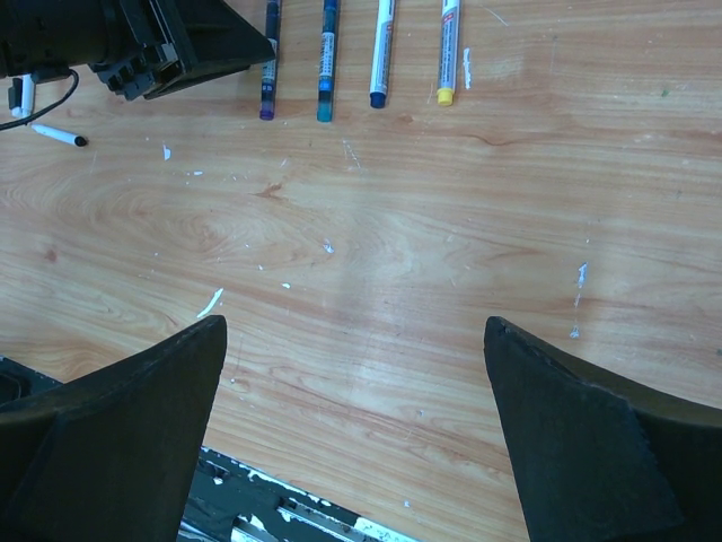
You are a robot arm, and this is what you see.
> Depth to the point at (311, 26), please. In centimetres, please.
Roughly 31.8 cm.
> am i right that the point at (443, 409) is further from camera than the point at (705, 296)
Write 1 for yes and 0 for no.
1
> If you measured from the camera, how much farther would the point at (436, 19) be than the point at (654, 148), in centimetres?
Roughly 5.1 cm.
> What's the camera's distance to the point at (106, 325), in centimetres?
Roughly 39.2 cm.
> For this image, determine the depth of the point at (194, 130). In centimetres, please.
Roughly 35.9 cm.
